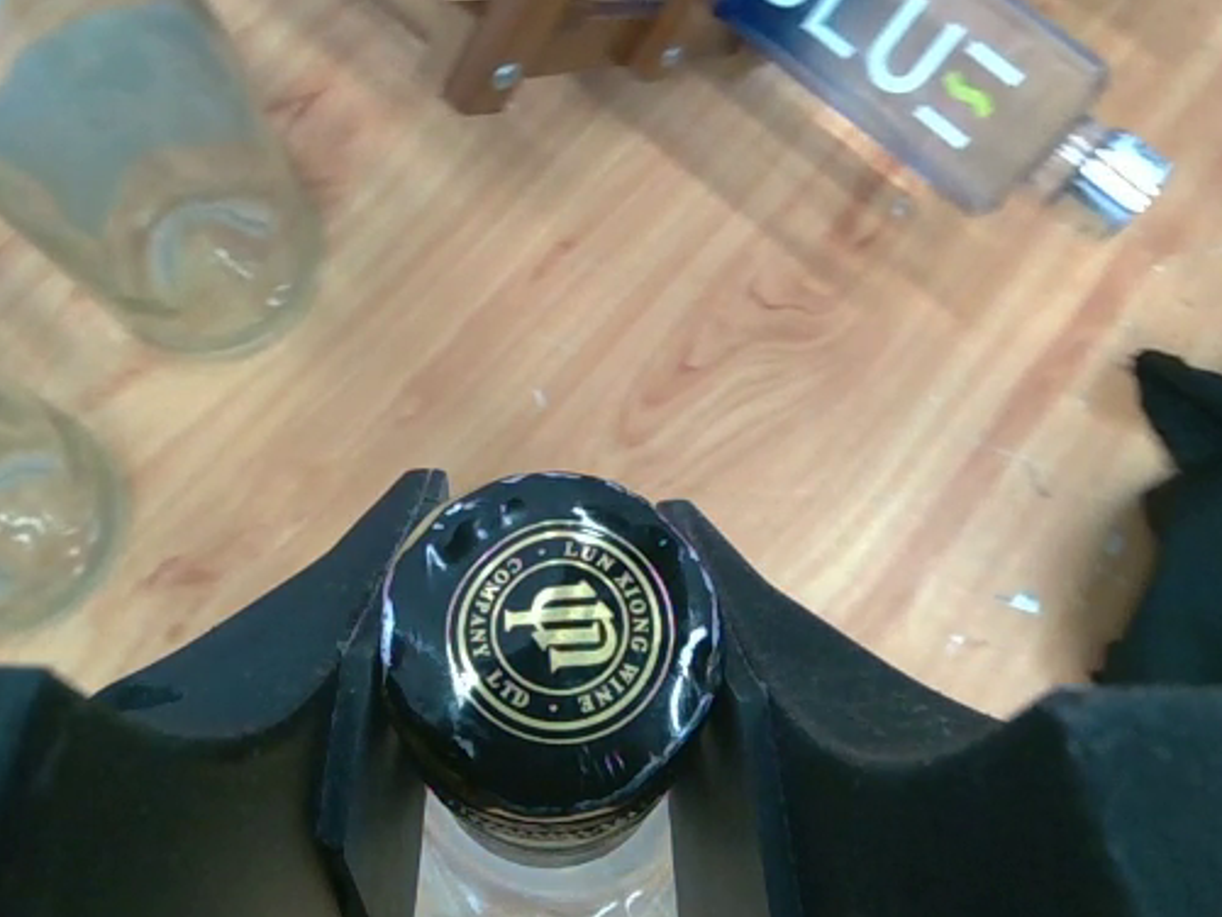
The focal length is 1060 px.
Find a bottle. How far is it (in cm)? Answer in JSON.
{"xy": [57, 52], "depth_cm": 24.5}
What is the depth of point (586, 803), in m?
0.095
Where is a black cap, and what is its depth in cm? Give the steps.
Position in the image: (552, 620)
Edges: (426, 525), (667, 781)
Span in pixels = sqrt((667 - 426)^2 + (781 - 525)^2) = 352 px
True span: about 3.2 cm
Distance from the camera = focal length * true span / span in pixels = 1060 * 3.2 / 352 = 9.6 cm
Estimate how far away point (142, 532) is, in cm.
38.1
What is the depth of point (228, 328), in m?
0.368
